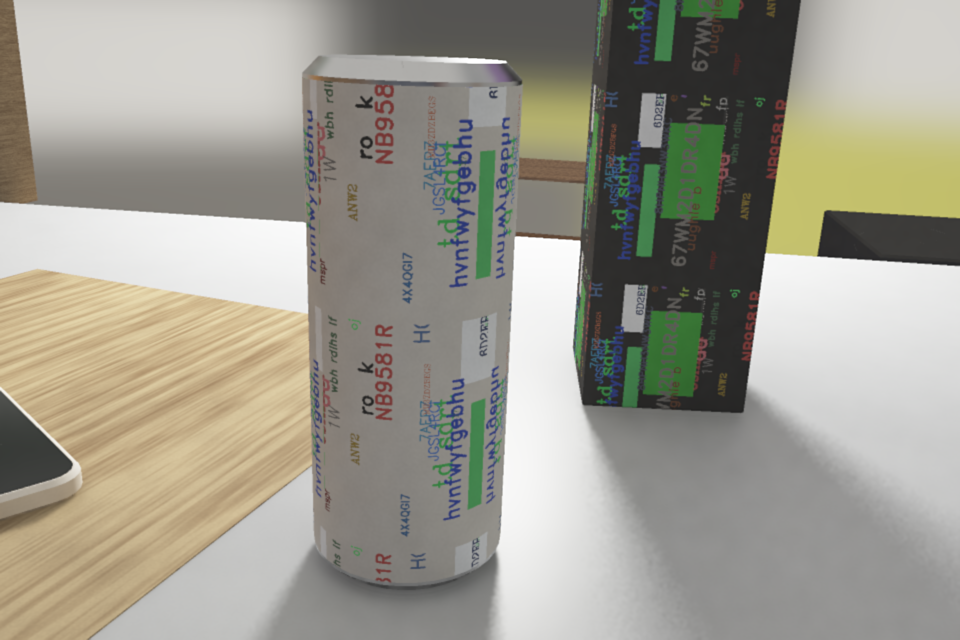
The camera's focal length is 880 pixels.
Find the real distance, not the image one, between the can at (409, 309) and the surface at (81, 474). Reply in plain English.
The vector from the can at (409, 309) to the surface at (81, 474) has a length of 13.9 centimetres.
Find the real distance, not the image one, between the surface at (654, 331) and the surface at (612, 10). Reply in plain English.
The vector from the surface at (654, 331) to the surface at (612, 10) has a length of 12.0 centimetres.
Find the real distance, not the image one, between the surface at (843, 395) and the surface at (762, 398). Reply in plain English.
The vector from the surface at (843, 395) to the surface at (762, 398) has a length of 3.7 centimetres.
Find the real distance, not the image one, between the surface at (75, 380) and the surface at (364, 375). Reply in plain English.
The vector from the surface at (75, 380) to the surface at (364, 375) has a length of 20.2 centimetres.
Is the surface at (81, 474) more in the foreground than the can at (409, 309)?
nope
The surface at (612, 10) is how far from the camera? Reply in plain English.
The surface at (612, 10) has a depth from the camera of 30.5 centimetres.
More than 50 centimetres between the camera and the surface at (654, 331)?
nope
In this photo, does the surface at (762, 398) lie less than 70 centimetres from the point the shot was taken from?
yep
